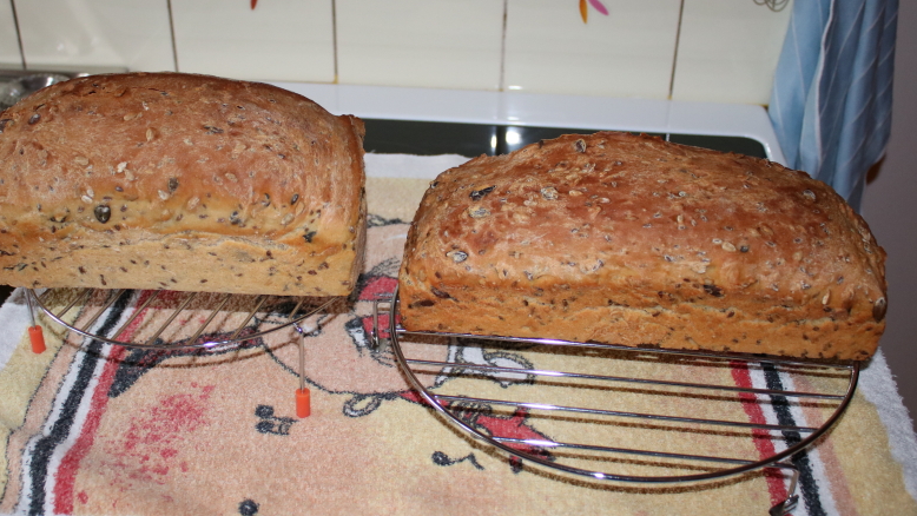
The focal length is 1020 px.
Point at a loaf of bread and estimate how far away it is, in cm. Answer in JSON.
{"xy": [642, 253], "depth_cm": 59.4}
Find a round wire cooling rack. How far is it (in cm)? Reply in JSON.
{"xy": [629, 404], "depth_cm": 65.3}
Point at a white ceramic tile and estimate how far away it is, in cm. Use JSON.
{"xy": [606, 32], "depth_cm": 87.6}
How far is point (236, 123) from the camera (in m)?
0.637
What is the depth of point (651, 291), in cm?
60.1
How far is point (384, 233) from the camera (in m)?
0.790
